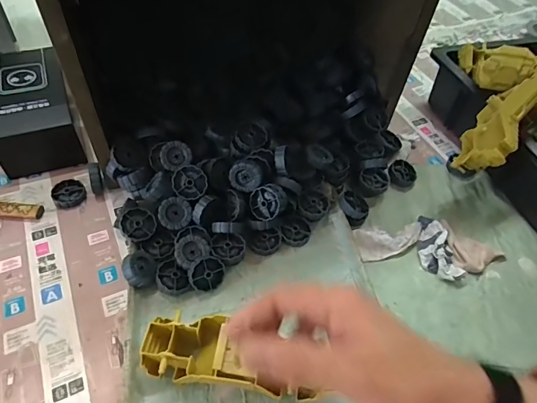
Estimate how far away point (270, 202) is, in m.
0.460
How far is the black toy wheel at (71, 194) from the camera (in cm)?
50.5
